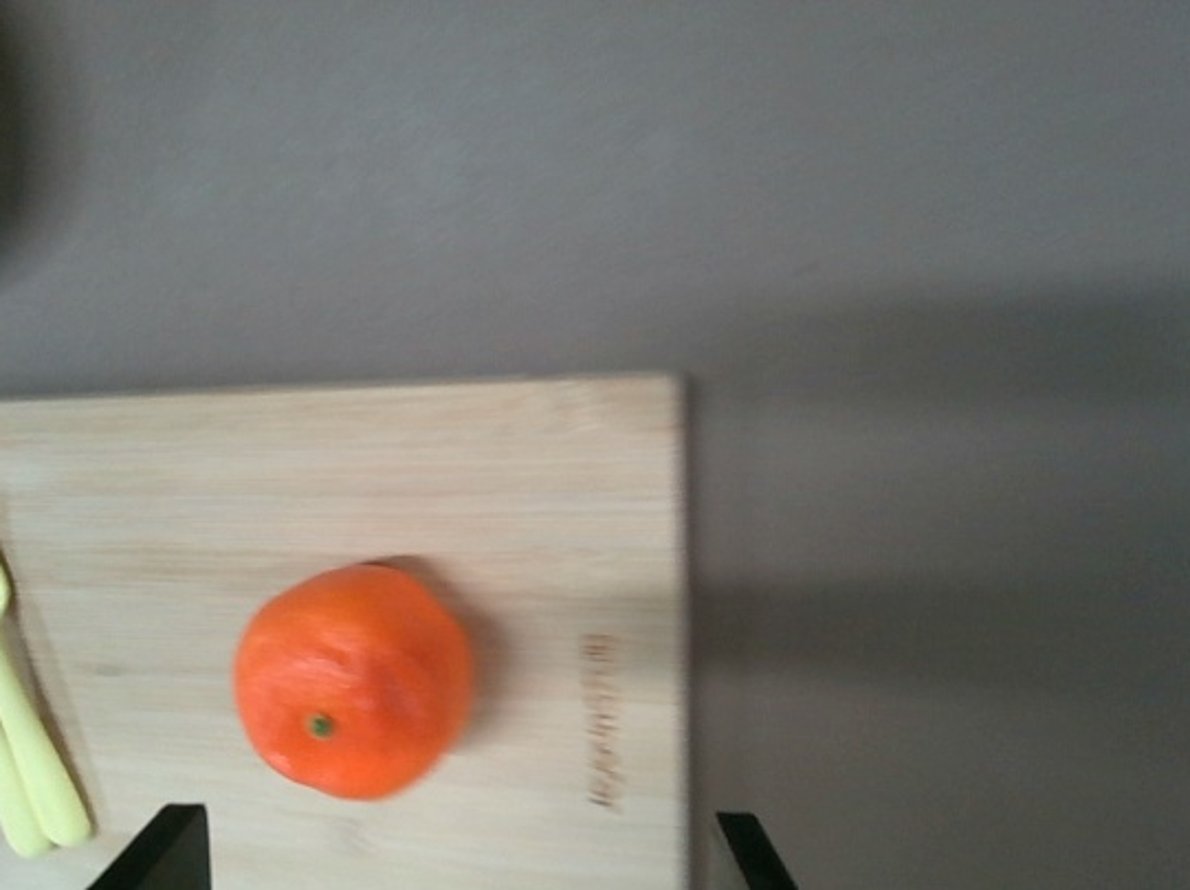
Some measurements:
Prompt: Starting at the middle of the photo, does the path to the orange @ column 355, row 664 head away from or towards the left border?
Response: towards

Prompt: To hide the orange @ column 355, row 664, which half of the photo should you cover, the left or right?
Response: left

